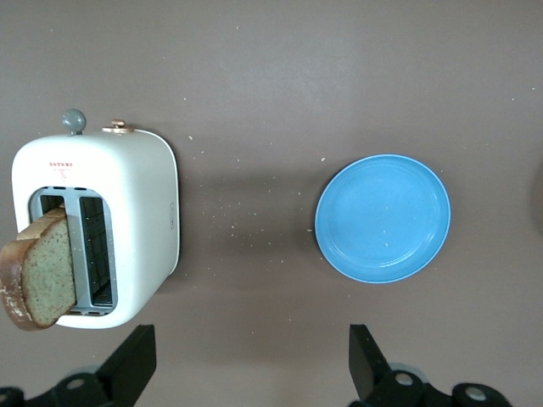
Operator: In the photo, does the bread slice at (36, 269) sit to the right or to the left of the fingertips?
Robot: left
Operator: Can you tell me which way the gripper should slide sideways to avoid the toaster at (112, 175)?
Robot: right
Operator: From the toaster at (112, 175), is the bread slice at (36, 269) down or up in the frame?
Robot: down
